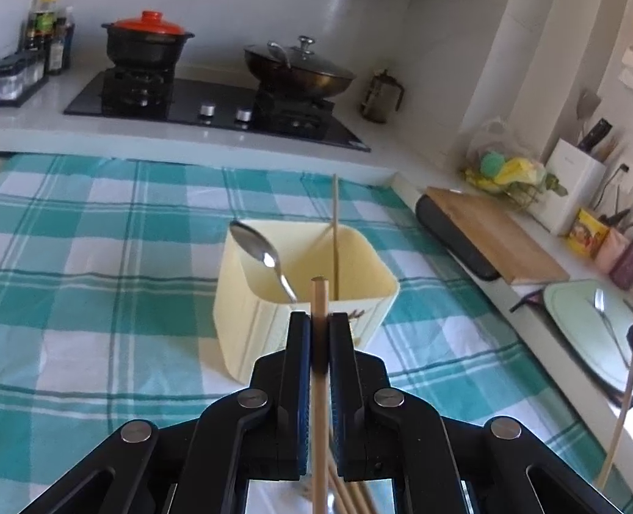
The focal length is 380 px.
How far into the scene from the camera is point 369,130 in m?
1.157

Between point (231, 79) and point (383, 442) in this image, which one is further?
point (231, 79)

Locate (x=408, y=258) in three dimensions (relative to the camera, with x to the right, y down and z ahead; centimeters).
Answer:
(17.0, 0.4, 68.2)

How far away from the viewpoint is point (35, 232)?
43.3 centimetres

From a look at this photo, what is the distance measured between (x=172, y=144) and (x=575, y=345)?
79.7 cm

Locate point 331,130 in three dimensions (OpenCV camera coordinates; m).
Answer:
(0.042, -0.347, 1.002)

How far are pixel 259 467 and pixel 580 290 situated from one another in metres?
0.800

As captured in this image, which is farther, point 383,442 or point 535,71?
point 535,71

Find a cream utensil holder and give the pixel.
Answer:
(304, 297)

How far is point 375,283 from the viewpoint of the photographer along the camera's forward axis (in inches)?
16.31

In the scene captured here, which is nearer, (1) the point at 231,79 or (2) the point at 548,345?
(2) the point at 548,345

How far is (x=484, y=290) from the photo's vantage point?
0.643 metres

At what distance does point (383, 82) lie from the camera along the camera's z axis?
1.216 metres

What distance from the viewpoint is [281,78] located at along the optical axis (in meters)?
0.865

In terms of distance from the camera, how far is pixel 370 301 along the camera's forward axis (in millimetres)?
355

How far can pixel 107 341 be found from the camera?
356 mm

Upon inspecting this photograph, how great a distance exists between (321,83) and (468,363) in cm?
74.1

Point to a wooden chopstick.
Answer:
(319, 434)

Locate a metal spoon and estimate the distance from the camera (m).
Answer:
(265,254), 0.387 m

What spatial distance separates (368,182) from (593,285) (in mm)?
599
